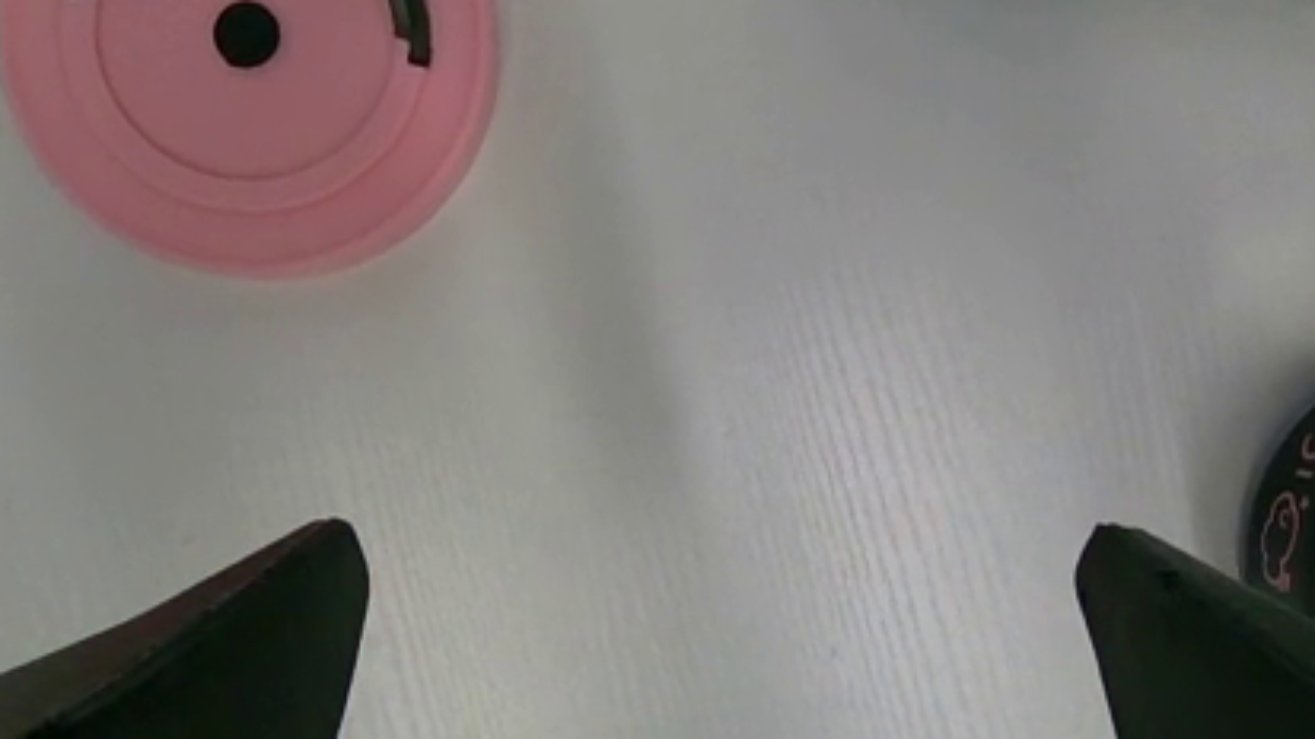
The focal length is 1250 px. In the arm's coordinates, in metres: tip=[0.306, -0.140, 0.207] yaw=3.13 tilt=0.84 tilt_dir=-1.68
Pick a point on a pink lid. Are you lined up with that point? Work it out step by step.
Pink lid: at (243, 17)
Where the gripper would land if lowered straight down: (658, 443)
Error right in the picture ~ -0.107 m
Error up in the picture ~ 0.108 m
Picture right, in the arm's axes = (cos(yaw), sin(yaw)) = (cos(3.13), sin(3.13)) = (-1.000, 0.012)
Picture up, in the arm's axes = (-sin(yaw), cos(yaw)) = (-0.012, -1.000)
Move = error right * picture right + error up * picture up = -0.107 * (-1.000, 0.012) + 0.108 * (-0.012, -1.000) = (0.106, -0.109) m
Target = tip + move = (0.306, -0.140) + (0.106, -0.109) = (0.412, -0.249) m
Distance to move = sqrt(0.106**2 + (-0.109)**2) = 0.152 m
Lined up (within 0.02 m)? 0.152 >= 0.02, so no
